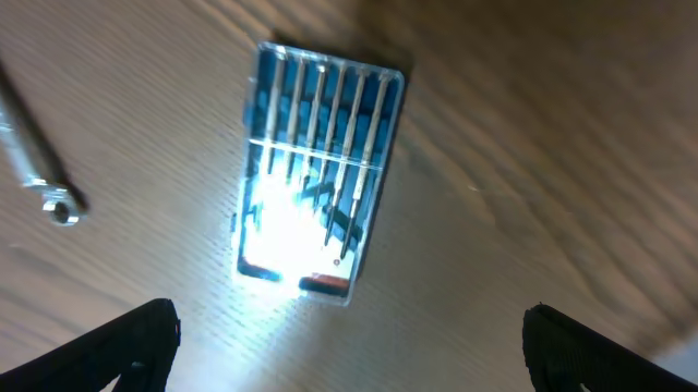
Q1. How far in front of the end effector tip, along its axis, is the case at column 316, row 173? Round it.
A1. 10 cm forward.

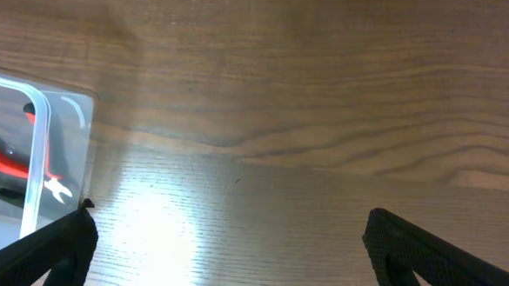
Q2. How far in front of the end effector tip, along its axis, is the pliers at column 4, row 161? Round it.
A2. 19 cm forward.

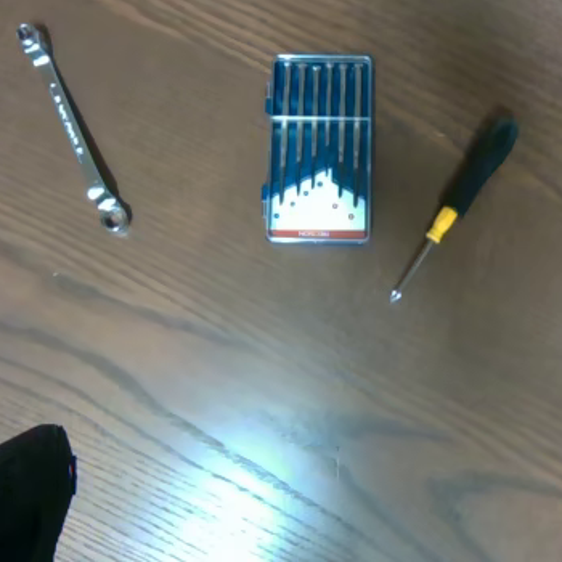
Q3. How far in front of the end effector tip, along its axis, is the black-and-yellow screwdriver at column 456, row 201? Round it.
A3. 28 cm forward.

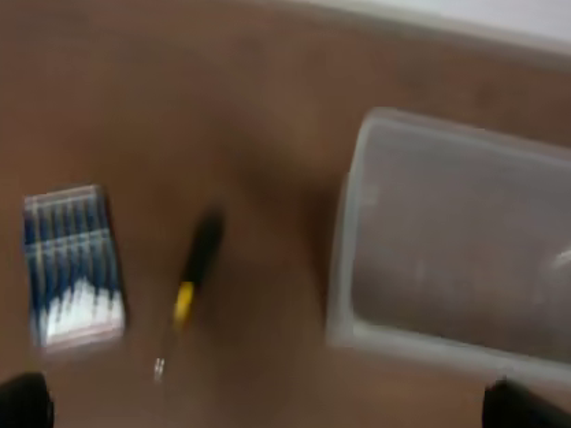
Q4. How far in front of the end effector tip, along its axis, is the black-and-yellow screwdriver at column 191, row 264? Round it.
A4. 28 cm forward.

